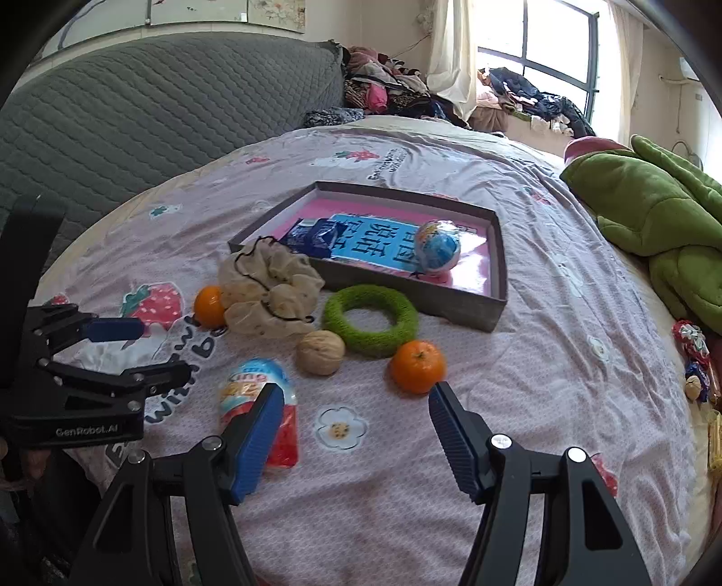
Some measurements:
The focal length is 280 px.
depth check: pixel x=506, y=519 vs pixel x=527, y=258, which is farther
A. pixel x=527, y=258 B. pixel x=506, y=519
A
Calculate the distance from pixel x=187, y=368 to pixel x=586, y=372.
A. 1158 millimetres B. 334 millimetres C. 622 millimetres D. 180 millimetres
B
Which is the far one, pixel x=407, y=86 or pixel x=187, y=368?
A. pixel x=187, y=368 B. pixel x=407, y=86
B
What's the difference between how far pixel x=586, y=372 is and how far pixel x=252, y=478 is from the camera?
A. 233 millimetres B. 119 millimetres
B
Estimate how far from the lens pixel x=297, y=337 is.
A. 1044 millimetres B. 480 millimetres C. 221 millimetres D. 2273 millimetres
C
